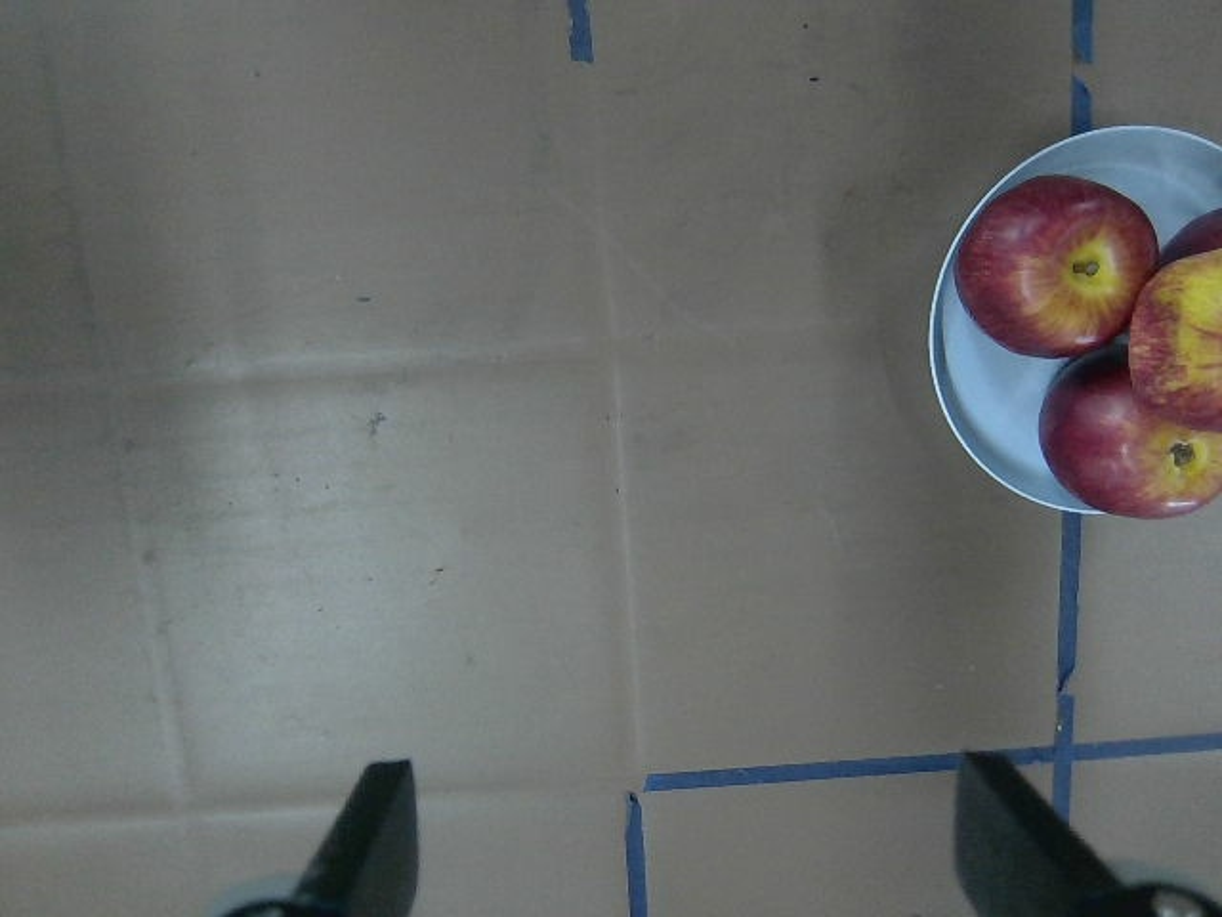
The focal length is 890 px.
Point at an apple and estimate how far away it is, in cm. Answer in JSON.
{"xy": [1058, 253], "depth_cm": 36.5}
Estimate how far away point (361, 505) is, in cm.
45.2
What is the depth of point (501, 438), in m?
0.447
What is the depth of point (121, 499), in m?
0.450
